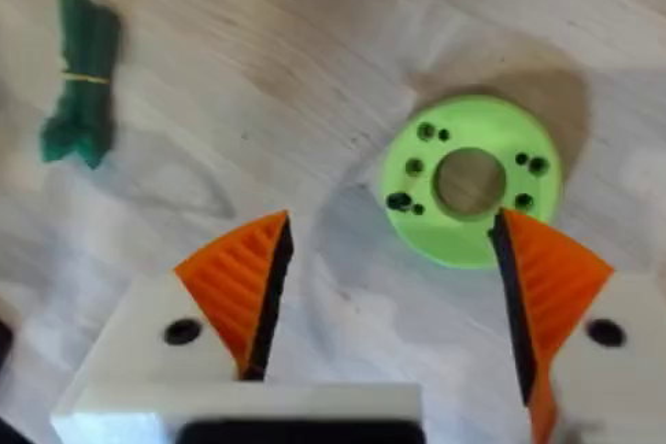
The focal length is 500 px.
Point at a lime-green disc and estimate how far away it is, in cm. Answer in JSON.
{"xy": [474, 121], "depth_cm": 24.7}
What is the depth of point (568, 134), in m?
0.257
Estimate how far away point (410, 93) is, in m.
0.271
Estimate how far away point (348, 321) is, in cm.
29.9
